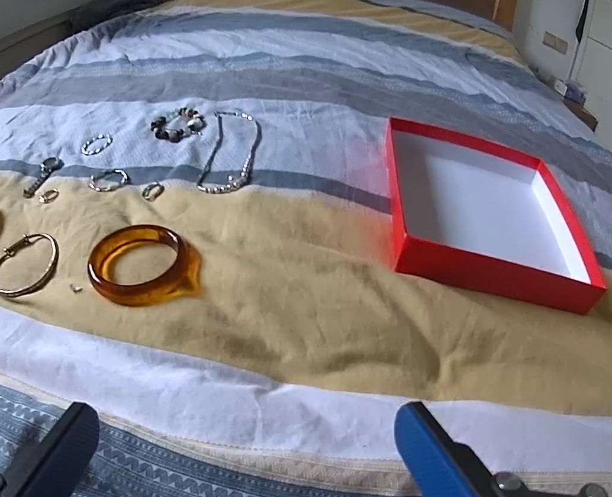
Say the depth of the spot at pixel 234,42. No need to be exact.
29 inches
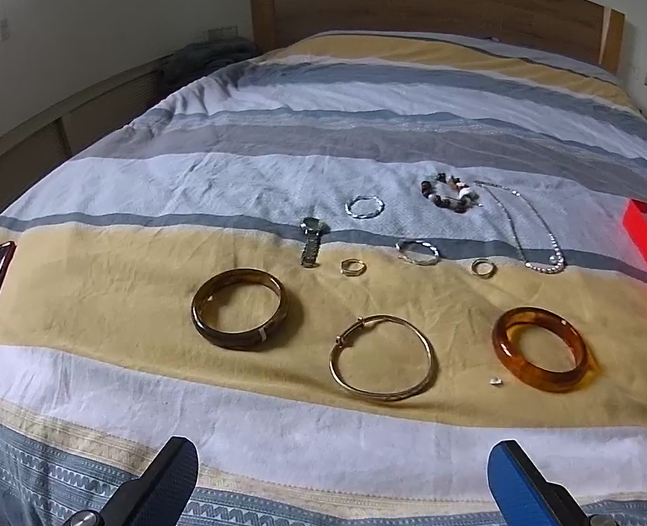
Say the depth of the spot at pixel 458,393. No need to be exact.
9 inches
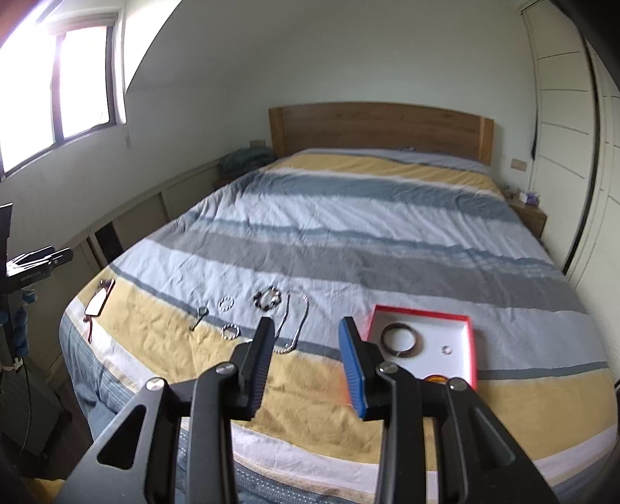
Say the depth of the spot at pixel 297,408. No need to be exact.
13 inches
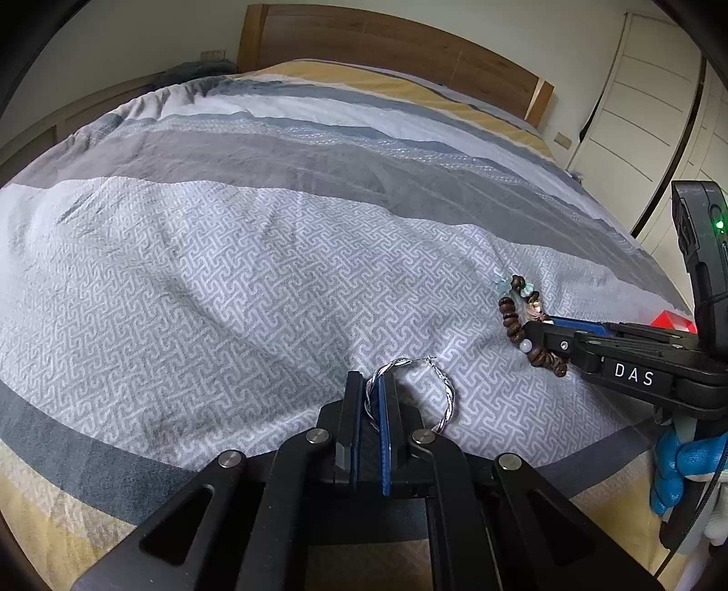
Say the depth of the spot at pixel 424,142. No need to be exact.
15 inches
